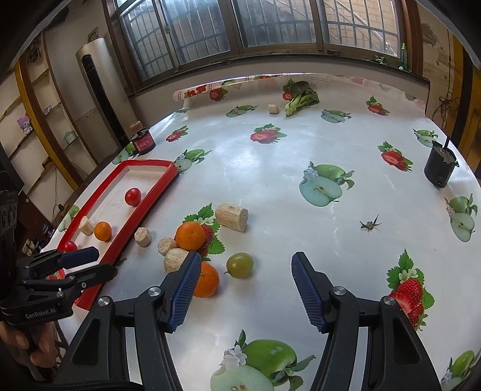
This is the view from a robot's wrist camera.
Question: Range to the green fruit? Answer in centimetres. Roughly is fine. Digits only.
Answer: 17

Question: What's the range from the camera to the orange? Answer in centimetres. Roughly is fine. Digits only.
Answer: 16

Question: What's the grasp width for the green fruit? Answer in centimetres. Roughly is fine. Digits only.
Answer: 3

